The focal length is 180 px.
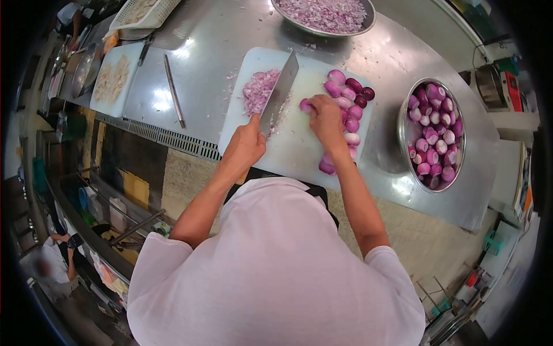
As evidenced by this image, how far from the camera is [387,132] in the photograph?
468 mm

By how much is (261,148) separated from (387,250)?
317 mm

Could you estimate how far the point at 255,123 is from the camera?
1.097 ft

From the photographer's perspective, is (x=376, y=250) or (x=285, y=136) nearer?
(x=376, y=250)

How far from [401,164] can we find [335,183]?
0.27 meters

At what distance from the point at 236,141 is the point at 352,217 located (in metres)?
0.30

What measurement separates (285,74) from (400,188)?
516 millimetres

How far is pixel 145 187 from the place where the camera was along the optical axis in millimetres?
1525

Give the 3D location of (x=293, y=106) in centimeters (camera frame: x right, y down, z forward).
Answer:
(4.5, -17.6, 44.8)

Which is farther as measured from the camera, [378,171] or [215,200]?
[378,171]

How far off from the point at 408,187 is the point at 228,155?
601 millimetres

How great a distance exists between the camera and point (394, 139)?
47.2cm

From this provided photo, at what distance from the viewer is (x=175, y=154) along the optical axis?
4.756ft

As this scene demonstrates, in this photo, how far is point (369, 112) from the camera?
1.429 ft

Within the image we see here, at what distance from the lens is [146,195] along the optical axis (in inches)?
61.02

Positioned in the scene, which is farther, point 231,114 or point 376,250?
point 231,114

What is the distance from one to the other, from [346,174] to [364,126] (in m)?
0.19

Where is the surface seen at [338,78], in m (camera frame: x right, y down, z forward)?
(0.166, -0.253, 0.406)

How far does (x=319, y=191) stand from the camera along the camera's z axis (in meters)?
0.46

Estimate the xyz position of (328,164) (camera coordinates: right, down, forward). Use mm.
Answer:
(134, -21, 441)

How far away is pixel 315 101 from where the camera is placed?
0.38 metres
